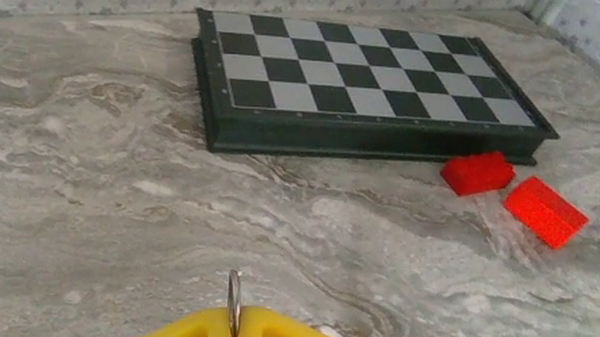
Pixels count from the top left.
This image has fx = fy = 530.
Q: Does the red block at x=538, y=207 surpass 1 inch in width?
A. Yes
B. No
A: A. Yes
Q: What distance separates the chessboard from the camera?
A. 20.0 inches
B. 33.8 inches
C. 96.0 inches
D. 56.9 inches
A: A. 20.0 inches
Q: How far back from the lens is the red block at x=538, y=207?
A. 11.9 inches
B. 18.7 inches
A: B. 18.7 inches
